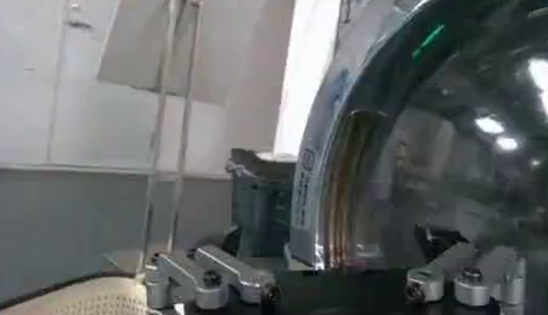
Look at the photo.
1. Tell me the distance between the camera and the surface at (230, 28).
Depth: 1.63 m.
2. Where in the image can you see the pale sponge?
I can't see the pale sponge here.
